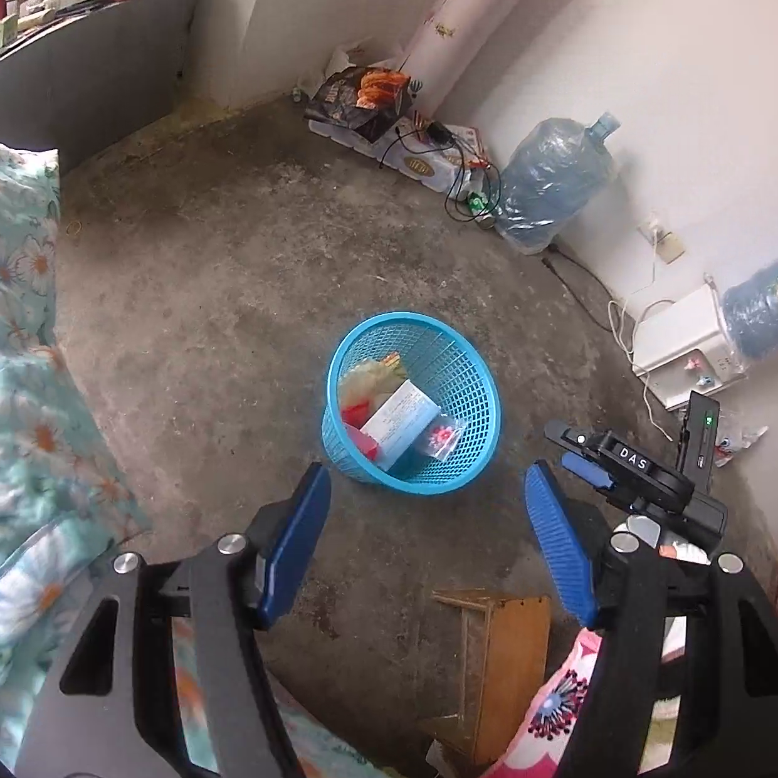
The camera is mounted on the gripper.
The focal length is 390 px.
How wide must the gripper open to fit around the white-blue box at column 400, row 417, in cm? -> My estimate is 7.3 centimeters.
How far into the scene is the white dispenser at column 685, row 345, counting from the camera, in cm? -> It's roughly 102.8 centimeters from the lens.
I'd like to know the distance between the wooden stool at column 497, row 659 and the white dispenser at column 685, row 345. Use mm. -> Just about 1050 millimeters.
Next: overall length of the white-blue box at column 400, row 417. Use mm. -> It measures roughly 108 millimeters.
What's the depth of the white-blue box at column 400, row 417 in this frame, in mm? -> I'd say 583 millimeters.
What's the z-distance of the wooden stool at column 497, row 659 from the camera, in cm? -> 44.2 centimeters from the camera.
